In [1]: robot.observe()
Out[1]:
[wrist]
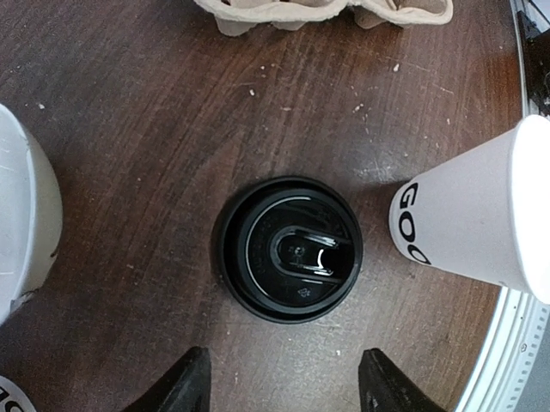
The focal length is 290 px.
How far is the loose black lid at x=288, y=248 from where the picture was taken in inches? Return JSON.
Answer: {"estimate_in": 6.2}
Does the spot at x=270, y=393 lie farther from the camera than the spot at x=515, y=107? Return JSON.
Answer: {"estimate": false}
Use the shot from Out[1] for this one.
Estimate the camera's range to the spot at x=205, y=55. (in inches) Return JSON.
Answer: {"estimate_in": 6.8}
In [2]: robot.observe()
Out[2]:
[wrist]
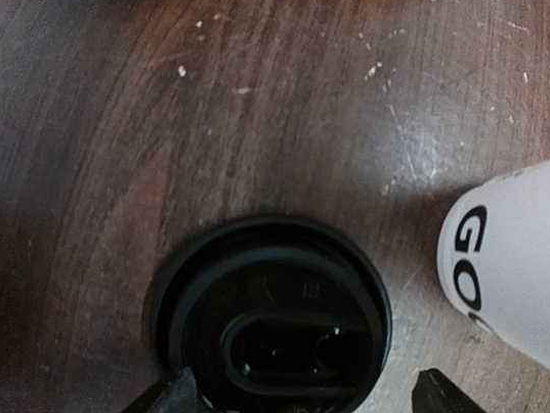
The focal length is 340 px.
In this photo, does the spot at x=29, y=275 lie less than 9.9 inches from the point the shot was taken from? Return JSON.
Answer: {"estimate": true}
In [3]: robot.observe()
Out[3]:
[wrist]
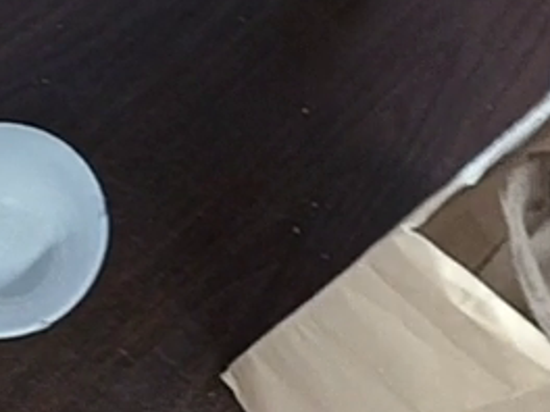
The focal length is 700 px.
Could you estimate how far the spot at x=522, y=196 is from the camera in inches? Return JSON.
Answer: {"estimate_in": 8.6}
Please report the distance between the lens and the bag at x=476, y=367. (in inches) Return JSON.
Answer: {"estimate_in": 7.0}
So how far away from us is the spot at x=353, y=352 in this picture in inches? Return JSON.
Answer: {"estimate_in": 9.1}
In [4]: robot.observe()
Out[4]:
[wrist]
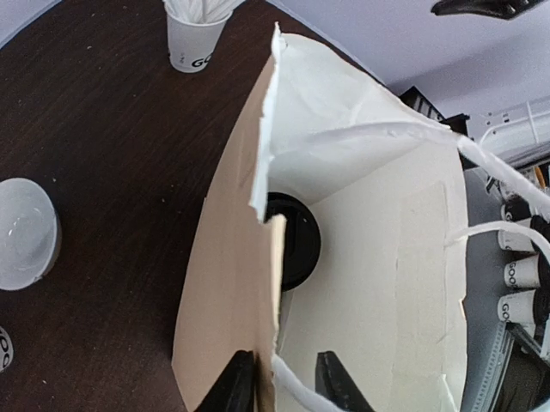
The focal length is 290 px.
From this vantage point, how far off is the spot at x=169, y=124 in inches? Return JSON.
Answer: {"estimate_in": 14.2}
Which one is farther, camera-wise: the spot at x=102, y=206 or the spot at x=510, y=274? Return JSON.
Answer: {"estimate": "spot at x=510, y=274"}
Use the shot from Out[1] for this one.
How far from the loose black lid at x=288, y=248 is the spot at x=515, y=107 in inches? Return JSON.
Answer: {"estimate_in": 12.5}
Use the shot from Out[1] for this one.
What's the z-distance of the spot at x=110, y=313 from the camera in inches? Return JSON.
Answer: {"estimate_in": 5.8}
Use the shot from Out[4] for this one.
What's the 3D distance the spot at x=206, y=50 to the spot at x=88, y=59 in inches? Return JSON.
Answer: {"estimate_in": 7.6}
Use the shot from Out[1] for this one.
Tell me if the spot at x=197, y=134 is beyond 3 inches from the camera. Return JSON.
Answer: {"estimate": true}
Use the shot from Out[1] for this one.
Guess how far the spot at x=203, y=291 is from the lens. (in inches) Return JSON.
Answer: {"estimate_in": 6.4}
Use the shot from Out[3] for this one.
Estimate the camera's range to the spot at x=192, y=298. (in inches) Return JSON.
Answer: {"estimate_in": 16.4}
